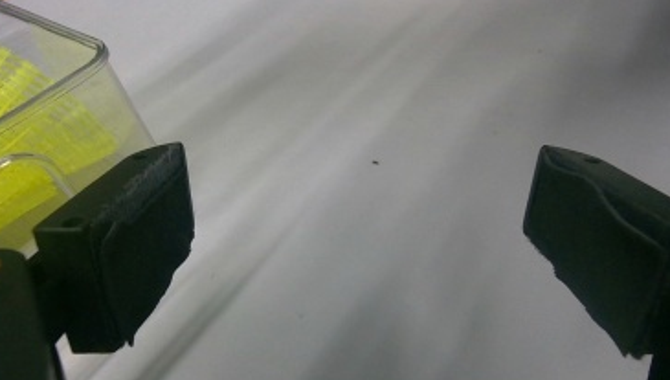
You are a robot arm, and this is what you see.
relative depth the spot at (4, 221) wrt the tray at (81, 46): 1.3 inches.
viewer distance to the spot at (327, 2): 11.3 inches.
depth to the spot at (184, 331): 5.5 inches.
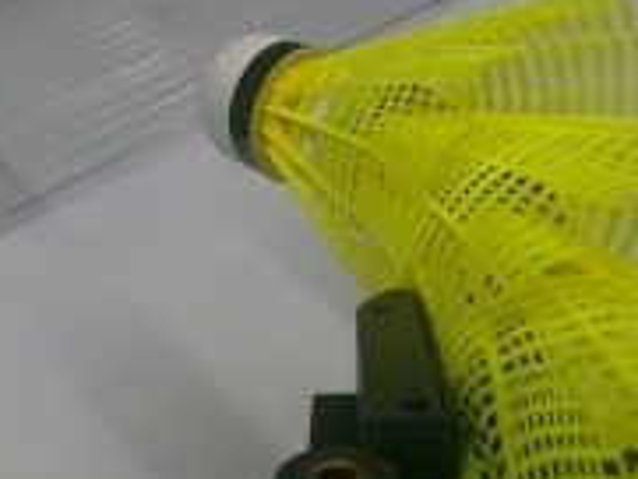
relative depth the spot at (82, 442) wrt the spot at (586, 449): 5.1 inches.
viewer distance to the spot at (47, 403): 8.2 inches.
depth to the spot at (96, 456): 7.7 inches.
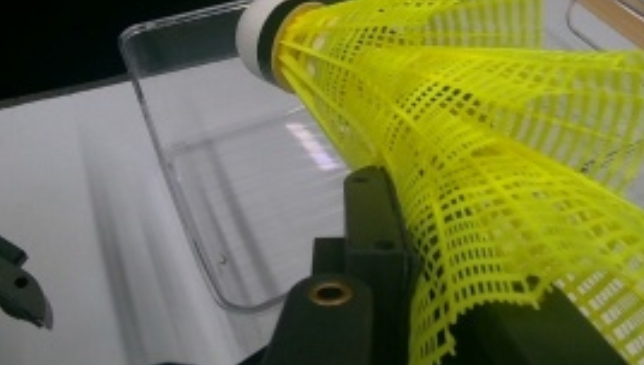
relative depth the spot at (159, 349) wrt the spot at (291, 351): 6.4 inches.
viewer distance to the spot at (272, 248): 10.0 inches.
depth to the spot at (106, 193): 10.9 inches.
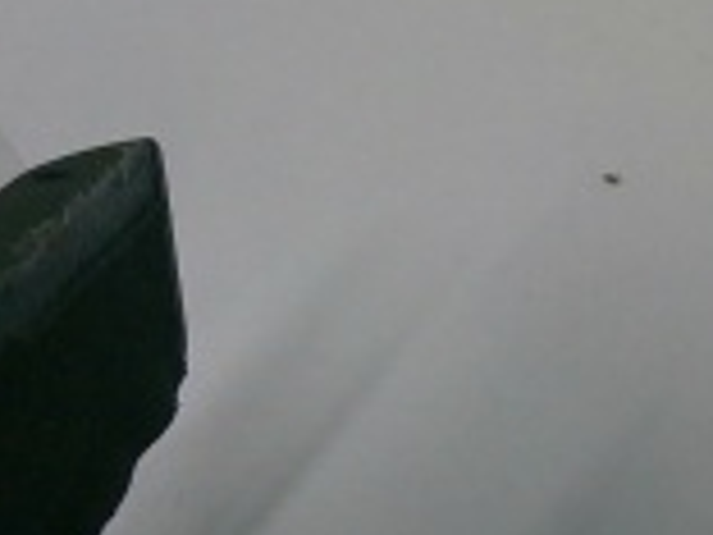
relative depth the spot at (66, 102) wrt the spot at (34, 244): 5.1 inches.
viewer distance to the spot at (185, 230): 7.2 inches.
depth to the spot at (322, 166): 7.2 inches.
